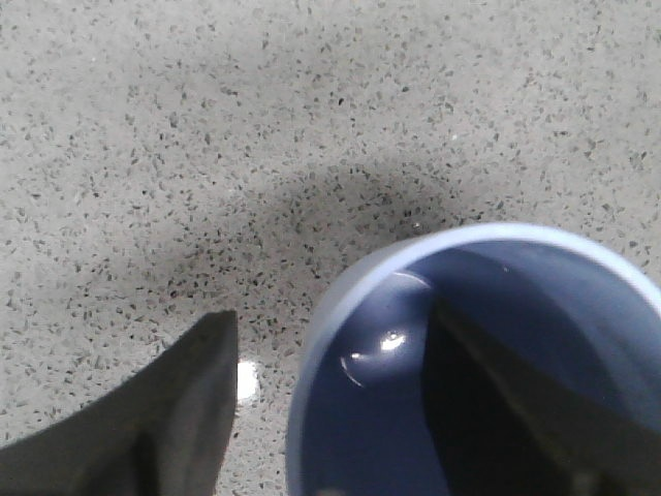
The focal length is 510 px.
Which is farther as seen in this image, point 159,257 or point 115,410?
point 159,257

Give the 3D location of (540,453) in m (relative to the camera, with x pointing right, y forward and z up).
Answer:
(0.029, 0.070, -0.031)

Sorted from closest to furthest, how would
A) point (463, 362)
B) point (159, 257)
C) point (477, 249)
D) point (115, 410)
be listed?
point (115, 410) < point (463, 362) < point (477, 249) < point (159, 257)

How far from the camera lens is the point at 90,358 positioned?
182mm

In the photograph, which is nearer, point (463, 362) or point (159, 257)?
point (463, 362)

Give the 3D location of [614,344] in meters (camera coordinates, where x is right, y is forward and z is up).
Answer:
(0.061, 0.110, -0.026)

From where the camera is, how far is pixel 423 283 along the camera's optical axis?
187 millimetres

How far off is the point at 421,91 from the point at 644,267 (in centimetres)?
11.0

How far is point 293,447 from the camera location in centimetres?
8.6

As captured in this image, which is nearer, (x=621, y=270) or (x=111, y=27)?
(x=621, y=270)

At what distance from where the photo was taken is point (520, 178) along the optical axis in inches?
7.69

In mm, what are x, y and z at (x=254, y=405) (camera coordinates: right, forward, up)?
(-28, 186, -66)

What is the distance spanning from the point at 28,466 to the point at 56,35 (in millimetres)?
168

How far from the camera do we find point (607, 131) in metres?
0.198

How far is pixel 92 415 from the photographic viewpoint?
0.074 meters

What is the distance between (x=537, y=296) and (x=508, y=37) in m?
0.114

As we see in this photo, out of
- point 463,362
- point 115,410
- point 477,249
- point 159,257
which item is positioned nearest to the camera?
point 115,410

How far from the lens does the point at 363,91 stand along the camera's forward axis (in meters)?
0.192

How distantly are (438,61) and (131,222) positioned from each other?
12.9 centimetres

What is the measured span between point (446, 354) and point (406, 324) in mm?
83

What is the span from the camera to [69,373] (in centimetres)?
18.1

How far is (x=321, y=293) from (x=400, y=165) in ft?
0.186

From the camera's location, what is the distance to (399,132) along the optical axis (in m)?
0.192
